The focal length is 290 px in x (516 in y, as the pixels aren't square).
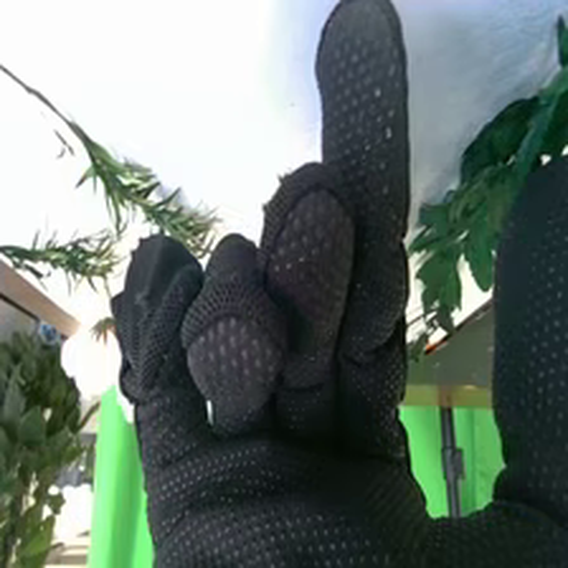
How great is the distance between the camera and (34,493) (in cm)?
257.6

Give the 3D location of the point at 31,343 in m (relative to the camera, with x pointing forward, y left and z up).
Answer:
(2.610, 2.346, -0.317)

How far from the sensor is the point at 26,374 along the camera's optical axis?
2.524 m

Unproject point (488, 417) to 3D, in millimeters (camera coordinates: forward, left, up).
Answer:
(1301, -923, -348)

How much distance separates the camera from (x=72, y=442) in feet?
8.847

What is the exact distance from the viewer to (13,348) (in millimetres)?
2544

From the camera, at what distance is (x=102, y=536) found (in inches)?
46.86

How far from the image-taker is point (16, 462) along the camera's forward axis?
2.419m

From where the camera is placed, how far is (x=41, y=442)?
99.23 inches

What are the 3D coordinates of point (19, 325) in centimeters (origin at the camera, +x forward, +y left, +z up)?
(261.4, 246.4, -22.5)

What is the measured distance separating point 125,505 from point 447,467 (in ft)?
4.184

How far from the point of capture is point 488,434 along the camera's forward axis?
1285 mm

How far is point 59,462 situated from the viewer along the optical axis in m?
2.623
